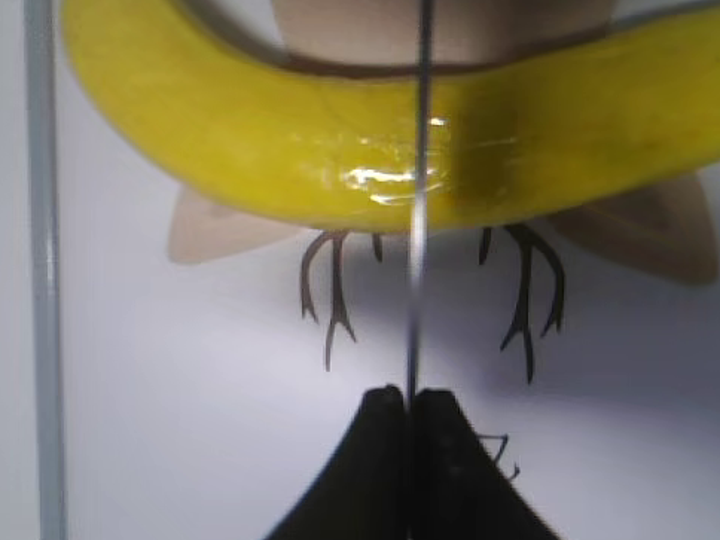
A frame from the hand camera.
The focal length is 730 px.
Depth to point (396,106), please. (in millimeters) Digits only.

152

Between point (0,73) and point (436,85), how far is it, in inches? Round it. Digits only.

5

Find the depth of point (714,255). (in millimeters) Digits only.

178

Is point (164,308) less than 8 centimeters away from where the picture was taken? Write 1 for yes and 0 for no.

0

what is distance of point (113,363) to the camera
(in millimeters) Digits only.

211

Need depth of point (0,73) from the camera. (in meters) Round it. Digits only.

0.21

